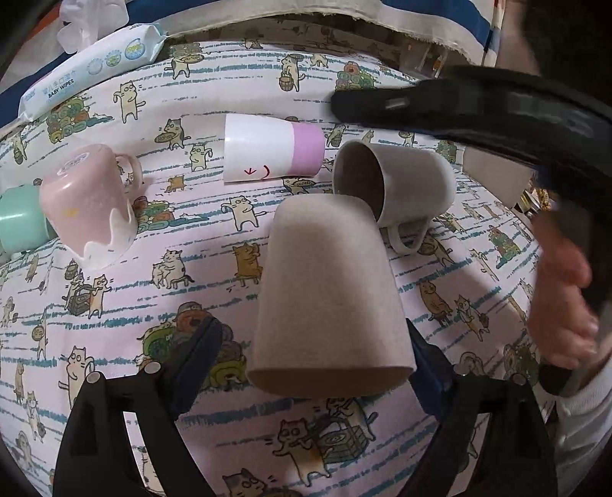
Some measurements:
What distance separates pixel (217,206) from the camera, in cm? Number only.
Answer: 22.1
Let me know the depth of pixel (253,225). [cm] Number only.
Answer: 20.9
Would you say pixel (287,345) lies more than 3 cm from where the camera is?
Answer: yes
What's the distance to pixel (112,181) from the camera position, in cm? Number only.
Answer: 13.6
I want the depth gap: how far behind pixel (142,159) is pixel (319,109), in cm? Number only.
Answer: 4.8
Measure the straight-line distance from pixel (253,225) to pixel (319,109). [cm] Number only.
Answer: 19.8
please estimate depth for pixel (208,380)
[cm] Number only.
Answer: 11.7
